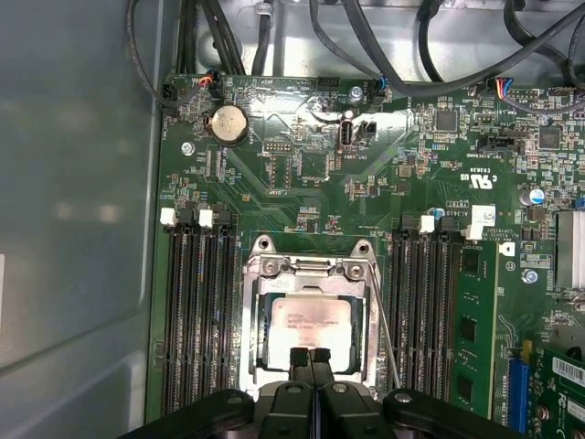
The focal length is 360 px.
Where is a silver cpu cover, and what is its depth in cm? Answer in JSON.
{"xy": [305, 301], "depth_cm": 19.5}
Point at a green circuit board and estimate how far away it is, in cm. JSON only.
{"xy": [455, 155], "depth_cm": 20.3}
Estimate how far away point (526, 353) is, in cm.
18.9
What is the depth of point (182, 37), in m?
0.22
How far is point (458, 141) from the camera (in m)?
0.20
